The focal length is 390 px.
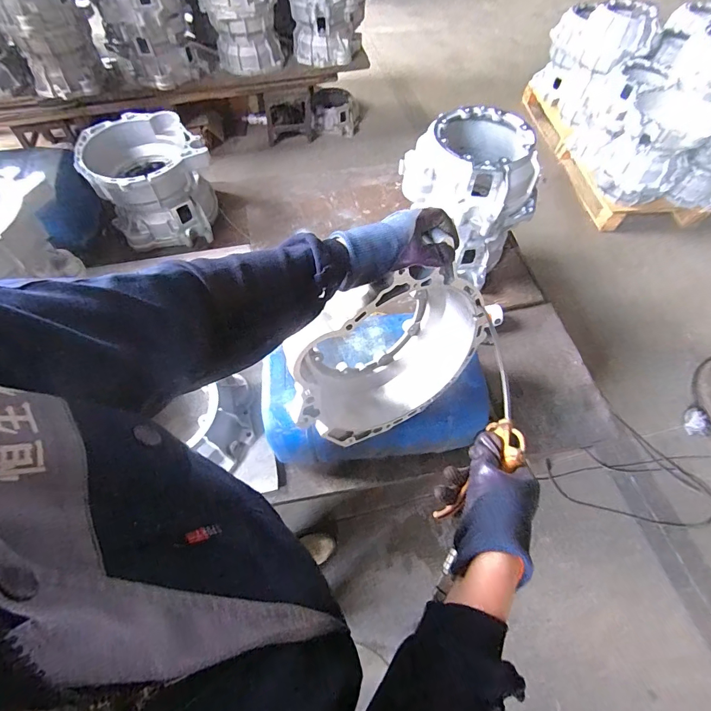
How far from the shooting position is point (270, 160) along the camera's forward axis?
2.434m

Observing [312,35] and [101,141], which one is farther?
[312,35]

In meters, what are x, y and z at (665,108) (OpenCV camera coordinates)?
(1.292, -1.030, 1.633)

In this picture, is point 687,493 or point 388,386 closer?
point 388,386

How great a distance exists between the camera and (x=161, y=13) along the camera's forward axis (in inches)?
65.21

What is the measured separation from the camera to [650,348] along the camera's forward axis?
1.611 m

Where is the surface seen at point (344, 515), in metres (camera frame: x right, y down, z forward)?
(-0.038, 0.543, 1.328)

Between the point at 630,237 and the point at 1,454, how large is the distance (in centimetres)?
231.0

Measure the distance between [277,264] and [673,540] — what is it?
5.072ft

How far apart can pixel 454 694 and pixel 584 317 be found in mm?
1817

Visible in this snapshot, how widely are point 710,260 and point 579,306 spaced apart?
2.026 feet

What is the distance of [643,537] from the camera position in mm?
1250

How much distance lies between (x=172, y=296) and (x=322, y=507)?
3.620ft

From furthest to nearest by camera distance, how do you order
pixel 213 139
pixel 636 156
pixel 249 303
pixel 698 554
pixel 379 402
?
pixel 213 139, pixel 636 156, pixel 698 554, pixel 379 402, pixel 249 303

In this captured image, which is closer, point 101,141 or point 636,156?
point 101,141

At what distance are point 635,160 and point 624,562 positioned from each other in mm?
1550

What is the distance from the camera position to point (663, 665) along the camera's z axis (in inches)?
43.46

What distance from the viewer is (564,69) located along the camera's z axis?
2045 millimetres

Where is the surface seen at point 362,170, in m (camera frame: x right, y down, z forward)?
(0.028, -0.713, 1.510)

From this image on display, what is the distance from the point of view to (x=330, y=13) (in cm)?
181.4

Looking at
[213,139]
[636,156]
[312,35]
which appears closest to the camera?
[636,156]

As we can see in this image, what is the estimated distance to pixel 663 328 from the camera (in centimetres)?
164.5

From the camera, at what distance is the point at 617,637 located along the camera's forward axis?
114.4 cm
